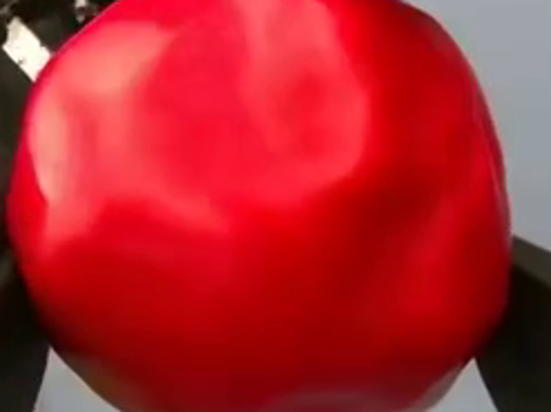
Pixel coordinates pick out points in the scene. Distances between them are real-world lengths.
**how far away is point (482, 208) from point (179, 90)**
The estimated distance from point (482, 208) to point (179, 90) is 0.04 metres.

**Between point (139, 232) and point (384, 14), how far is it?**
The distance of point (384, 14) from point (139, 232) is about 0.04 metres.

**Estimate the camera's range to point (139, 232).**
Relative to the camera, point (139, 232) sits at a depth of 0.08 metres.

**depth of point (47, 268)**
Relative to the camera, point (47, 268) sits at a depth of 0.08 metres.

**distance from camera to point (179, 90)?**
Point (179, 90) sits 0.08 metres from the camera.

